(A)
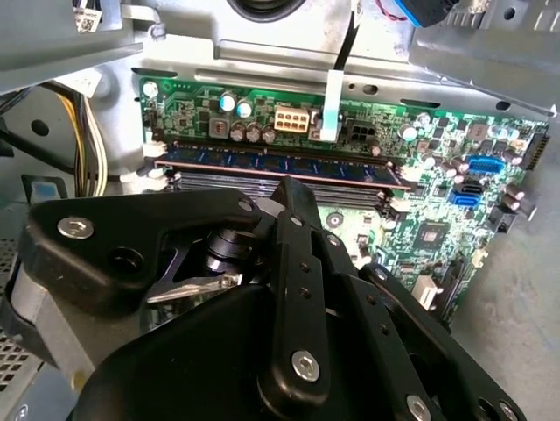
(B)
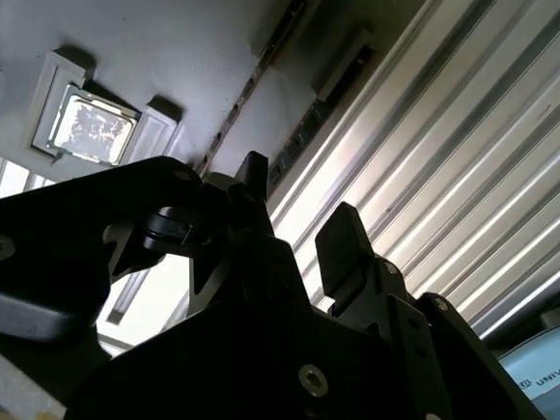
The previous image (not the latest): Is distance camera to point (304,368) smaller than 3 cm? no
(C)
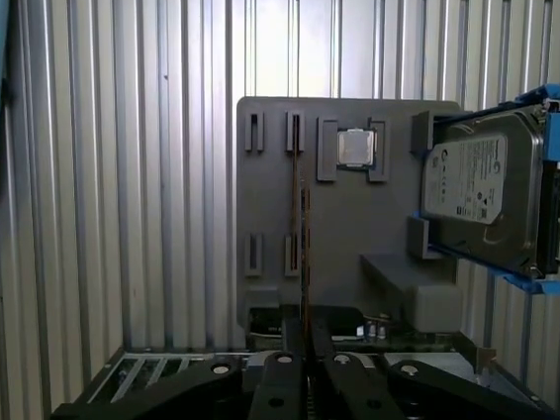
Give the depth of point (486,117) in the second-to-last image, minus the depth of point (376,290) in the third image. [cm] -15.7 cm
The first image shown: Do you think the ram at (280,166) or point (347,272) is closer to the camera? point (347,272)
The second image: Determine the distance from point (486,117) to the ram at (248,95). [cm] 13.4 cm
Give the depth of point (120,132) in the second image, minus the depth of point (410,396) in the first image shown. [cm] 13.2 cm
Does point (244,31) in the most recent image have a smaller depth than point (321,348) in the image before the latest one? no
